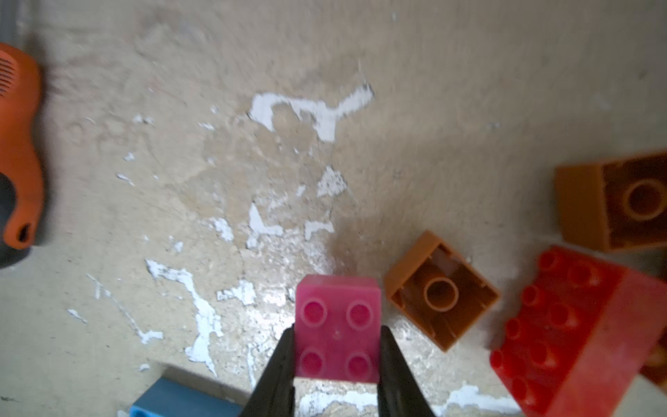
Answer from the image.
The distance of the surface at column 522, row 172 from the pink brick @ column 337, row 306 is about 101 millimetres.
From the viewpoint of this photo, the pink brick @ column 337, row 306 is 84 millimetres away.
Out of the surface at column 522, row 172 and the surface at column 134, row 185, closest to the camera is the surface at column 522, row 172.
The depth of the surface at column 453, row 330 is 97 millimetres.
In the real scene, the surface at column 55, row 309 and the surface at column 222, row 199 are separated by 133 millimetres, point to point.
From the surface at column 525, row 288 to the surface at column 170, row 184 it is 186 millimetres.
